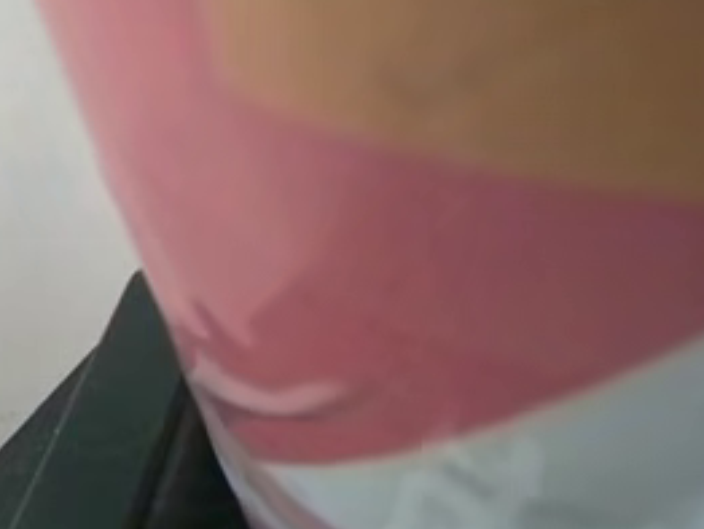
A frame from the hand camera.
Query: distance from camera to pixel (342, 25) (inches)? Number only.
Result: 1.8
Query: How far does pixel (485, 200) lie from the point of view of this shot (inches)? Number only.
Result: 1.9
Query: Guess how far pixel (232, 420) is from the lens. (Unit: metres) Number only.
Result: 0.063
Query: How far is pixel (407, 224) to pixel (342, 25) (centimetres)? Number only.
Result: 1.0
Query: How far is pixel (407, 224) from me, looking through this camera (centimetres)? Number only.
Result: 5.0
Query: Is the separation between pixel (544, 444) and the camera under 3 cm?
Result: nope
